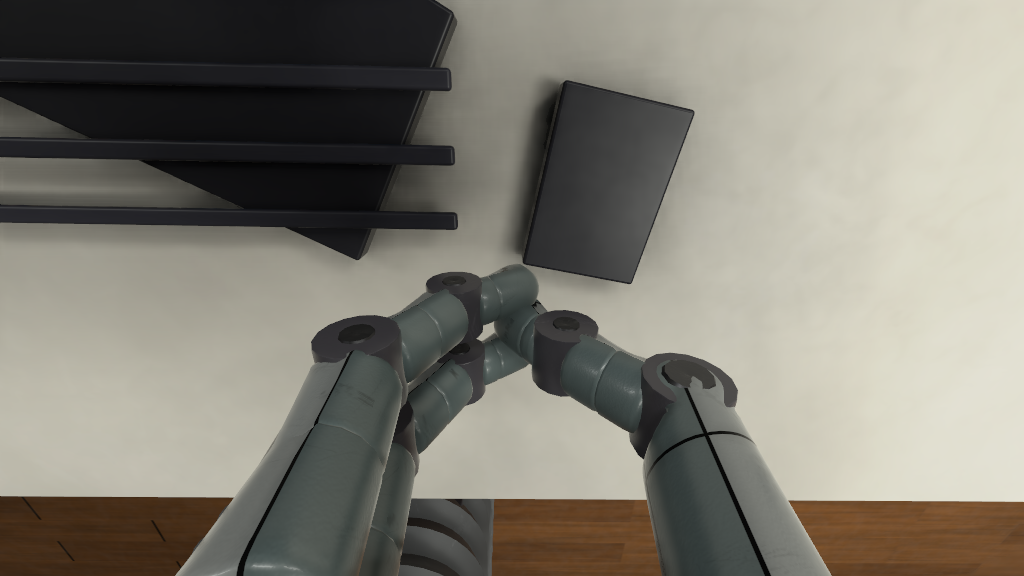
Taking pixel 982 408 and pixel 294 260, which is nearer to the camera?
pixel 294 260

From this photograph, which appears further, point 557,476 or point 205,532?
point 205,532

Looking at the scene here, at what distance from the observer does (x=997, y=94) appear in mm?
198

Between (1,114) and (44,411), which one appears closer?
(1,114)

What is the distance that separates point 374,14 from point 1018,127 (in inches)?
13.93

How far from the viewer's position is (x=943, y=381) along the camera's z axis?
279mm

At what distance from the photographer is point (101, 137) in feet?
0.62

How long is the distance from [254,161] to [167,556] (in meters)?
2.30

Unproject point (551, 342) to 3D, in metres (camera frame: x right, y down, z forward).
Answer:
(0.011, 0.015, 0.097)

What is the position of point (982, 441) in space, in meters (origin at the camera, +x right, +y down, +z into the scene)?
(0.397, 0.130, 0.306)

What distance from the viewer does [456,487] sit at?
325mm

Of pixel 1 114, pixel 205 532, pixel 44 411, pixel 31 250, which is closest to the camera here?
pixel 1 114

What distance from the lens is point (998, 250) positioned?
235mm

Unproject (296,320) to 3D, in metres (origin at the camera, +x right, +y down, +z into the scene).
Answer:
(-0.150, 0.023, 0.253)

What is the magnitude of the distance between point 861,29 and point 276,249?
1.145ft

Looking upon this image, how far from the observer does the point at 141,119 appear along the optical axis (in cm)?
18.5

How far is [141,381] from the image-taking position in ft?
0.90

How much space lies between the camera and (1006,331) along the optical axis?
0.26 metres

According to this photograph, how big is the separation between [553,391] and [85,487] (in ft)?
1.54

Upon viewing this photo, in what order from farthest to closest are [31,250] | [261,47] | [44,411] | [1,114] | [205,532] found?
1. [205,532]
2. [44,411]
3. [31,250]
4. [1,114]
5. [261,47]

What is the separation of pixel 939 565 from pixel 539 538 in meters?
1.84

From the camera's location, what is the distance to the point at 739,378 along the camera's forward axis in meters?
0.28

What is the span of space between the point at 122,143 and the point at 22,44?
0.06m
